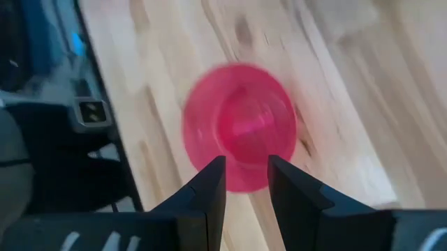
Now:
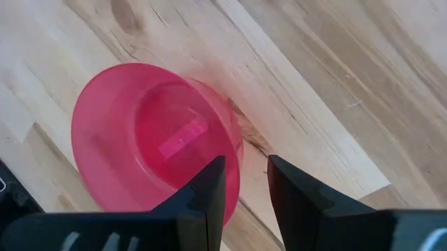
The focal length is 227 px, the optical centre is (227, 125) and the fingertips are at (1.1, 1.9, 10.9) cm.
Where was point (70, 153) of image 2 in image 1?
[165, 115]
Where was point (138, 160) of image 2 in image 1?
[214, 131]
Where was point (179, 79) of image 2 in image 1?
[265, 83]
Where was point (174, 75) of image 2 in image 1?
[263, 80]
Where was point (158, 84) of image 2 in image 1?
[248, 82]
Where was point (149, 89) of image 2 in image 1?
[243, 84]
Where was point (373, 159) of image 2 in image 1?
[389, 176]
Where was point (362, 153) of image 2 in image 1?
[380, 168]
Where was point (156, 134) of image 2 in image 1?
[236, 116]
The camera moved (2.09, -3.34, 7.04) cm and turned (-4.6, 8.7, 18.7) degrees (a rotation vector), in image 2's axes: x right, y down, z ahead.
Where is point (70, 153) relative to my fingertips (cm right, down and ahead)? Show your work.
Same point in image 1: (165, 115)
Lens distortion: small
Without the rotation = (165, 115) rotated by (4.6, -8.7, -18.7) degrees = (123, 123)
Shift in x = 123 - 70 = 53 px
Pixels from centre = 123 - 227 = -104 px
Depth = (focal length · move right - pixels from centre · move ahead) / shift = (227 · 2.09 - (-104) · 7.04) / 53 = (474.43 - (-732.16)) / 53 = 1206.59 / 53 = 22.8 cm
Right of the camera = (x - centre x) · depth / focal length = (70 - 227) · 22.8 / 227 = -15.8 cm
Down from the camera = (y - centre y) · depth / focal length = (153 - 125) · 22.8 / 227 = 2.8 cm
Offset = (right, down, depth) - fingertips = (-15.8, 2.8, 22.8) - (1.1, 1.9, 10.9) = (-16.9, 0.9, 11.9) cm
If I closed now, would that point be between the fingertips? no
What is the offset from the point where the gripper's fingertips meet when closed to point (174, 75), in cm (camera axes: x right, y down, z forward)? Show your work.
Same point in image 1: (263, 80)
Lens distortion: small
Without the rotation = (263, 80) rotated by (4.6, -8.7, -18.7) degrees = (210, 58)
Shift in x = 210 - 174 = 36 px
Pixels from centre = 210 - 227 = -17 px
Depth = (focal length · move right - pixels from centre · move ahead) / shift = (227 · 2.09 - (-17) · 7.04) / 36 = (474.43 - (-119.68)) / 36 = 594.11 / 36 = 16.5 cm
Right of the camera = (x - centre x) · depth / focal length = (174 - 227) · 16.5 / 227 = -3.9 cm
Down from the camera = (y - centre y) · depth / focal length = (75 - 125) · 16.5 / 227 = -3.6 cm
Offset = (right, down, depth) - fingertips = (-3.9, -3.6, 16.5) - (1.1, 1.9, 10.9) = (-5.0, -5.5, 5.6) cm
If I closed now, would that point be between the fingertips? no
